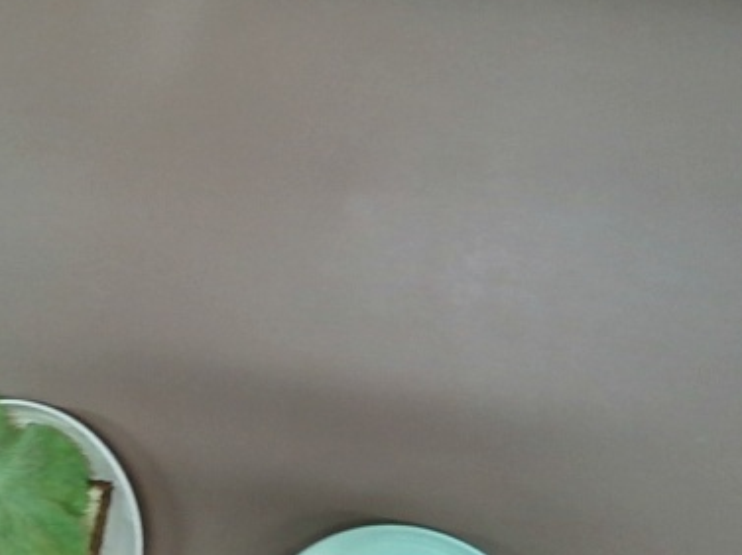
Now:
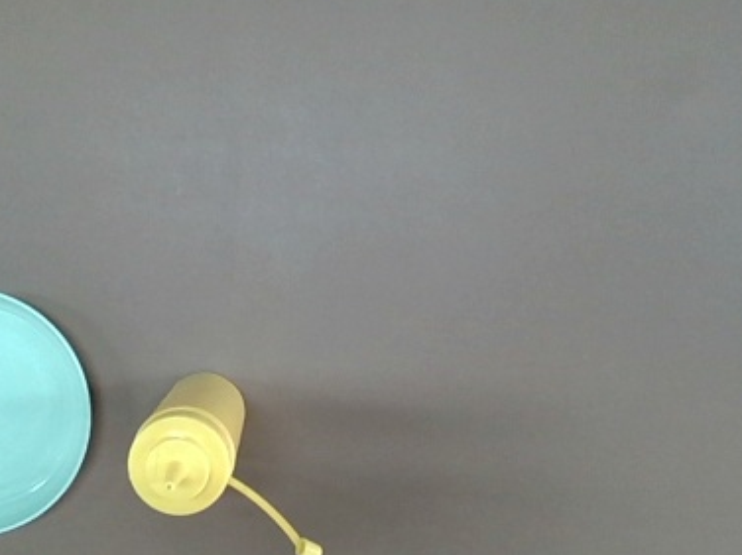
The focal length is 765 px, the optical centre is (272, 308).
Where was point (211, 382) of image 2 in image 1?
out of view
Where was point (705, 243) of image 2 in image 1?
out of view
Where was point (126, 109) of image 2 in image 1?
[640, 328]
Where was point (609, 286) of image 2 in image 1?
out of view
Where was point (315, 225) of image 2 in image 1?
out of view
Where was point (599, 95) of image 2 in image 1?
out of view
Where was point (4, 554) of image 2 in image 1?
out of view
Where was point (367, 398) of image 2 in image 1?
out of view
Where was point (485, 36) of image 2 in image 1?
out of view
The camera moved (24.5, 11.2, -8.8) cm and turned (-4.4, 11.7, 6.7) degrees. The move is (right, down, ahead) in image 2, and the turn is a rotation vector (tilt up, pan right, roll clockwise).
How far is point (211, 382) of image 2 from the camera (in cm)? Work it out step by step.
In image 1: out of view, so can't triangulate
Depth by eye ≈ 58.1 cm
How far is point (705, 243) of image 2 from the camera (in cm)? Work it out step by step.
In image 1: out of view, so can't triangulate
Depth by eye ≈ 60.4 cm
